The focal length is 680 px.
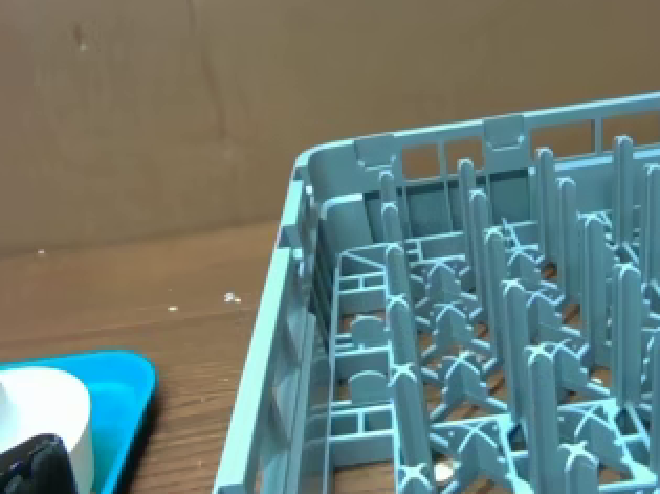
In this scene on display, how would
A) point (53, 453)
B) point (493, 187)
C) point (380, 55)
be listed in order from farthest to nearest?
point (380, 55) > point (493, 187) > point (53, 453)

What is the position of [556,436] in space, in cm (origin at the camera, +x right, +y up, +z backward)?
(9.2, -7.7, -26.9)

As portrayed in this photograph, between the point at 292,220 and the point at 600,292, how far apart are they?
0.175 meters

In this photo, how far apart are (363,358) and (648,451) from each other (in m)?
0.166

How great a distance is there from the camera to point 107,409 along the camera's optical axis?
17.16 inches

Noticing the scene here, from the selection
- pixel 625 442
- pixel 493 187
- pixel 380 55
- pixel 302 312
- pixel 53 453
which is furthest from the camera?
pixel 380 55

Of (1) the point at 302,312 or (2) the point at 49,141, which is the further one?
(2) the point at 49,141

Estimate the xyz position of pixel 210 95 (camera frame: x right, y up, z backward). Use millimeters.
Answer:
(-103, 134, -608)

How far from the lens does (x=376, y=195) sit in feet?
1.682

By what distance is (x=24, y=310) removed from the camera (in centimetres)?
58.6

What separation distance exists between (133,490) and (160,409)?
6.6cm

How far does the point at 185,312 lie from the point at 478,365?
9.97 inches

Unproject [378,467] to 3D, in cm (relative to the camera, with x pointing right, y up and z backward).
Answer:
(2.6, -11.3, -35.1)

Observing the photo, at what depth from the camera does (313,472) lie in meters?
0.309

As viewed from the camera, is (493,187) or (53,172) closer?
(493,187)

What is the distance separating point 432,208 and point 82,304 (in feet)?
0.970

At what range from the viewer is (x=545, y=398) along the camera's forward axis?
0.262 metres

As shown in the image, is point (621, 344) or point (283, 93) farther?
point (283, 93)

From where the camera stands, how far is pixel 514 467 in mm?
309

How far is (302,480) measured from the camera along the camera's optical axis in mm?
288

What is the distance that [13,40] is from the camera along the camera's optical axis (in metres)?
0.600

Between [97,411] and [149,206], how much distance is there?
0.271m

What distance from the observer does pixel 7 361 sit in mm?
517
